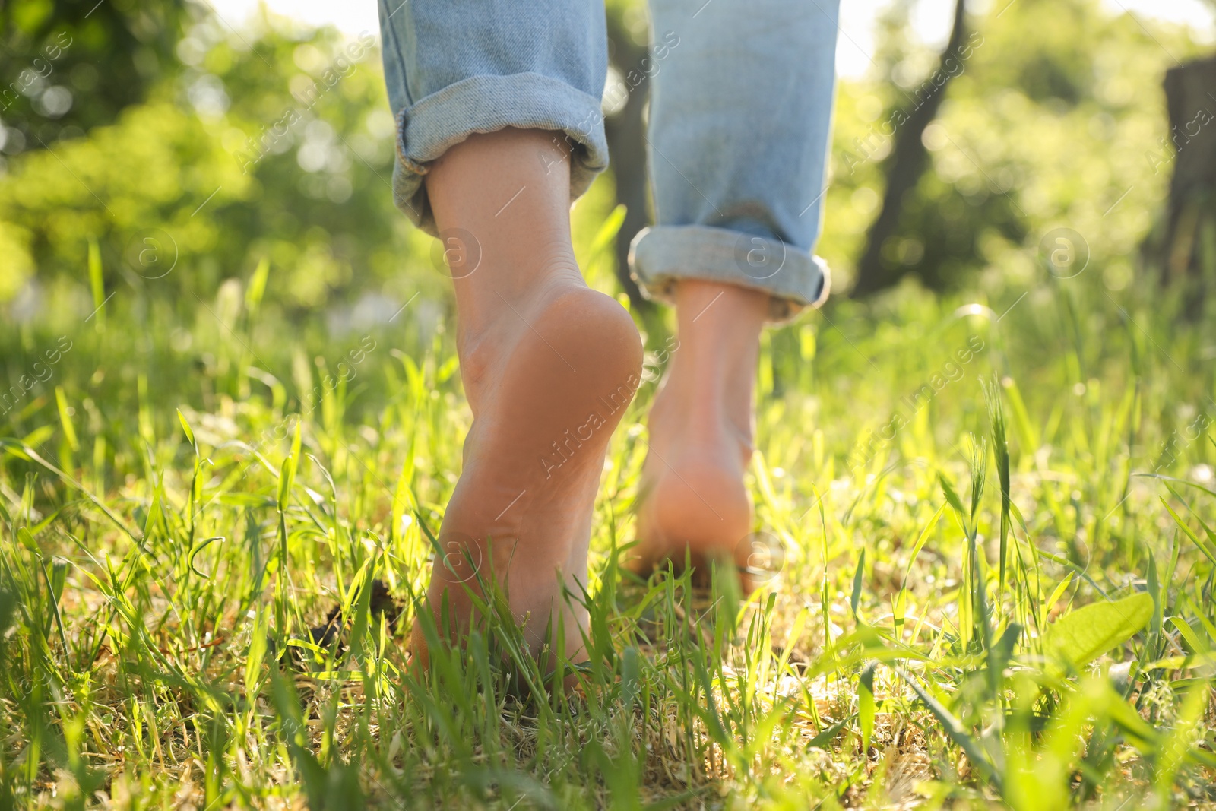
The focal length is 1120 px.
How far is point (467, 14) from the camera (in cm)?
71.7
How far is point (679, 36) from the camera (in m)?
0.970
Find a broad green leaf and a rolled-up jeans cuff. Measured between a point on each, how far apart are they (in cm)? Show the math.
Broad green leaf: at (1098, 628), depth: about 58.2 cm
Rolled-up jeans cuff: at (492, 117), depth: about 70.4 cm
Difference in the image plane: about 44.1 cm
Depth difference = 70.4 - 58.2 = 12.2 cm
Total distance = sqrt(difference in the image plane^2 + depth difference^2) = sqrt(44.1^2 + 12.2^2) = 45.8 cm
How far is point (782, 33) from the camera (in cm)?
92.2
